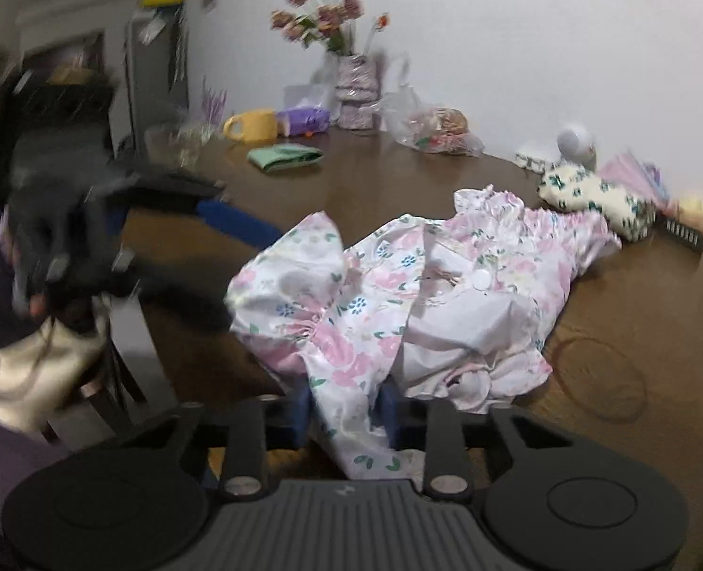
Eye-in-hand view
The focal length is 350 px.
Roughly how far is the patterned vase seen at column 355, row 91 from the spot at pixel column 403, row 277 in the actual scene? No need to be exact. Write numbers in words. Ninety-seven centimetres.
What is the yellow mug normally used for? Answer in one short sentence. It is normally used for drinking beverages such as coffee or tea.
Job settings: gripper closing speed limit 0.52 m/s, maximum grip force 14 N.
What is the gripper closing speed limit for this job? 0.52 m/s
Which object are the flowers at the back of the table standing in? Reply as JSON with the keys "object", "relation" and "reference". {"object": "flowers", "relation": "in", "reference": "vase"}
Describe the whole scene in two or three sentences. A black gripper in the foreground is at a crumpled white fabric item with a pink floral print on a brown table, while another dark mechanical arm reaches in from the left. Farther back on the table are a yellow mug, a folded green cloth, a vase of flowers and a clear plastic bag. A plain pale wall stands behind the table.
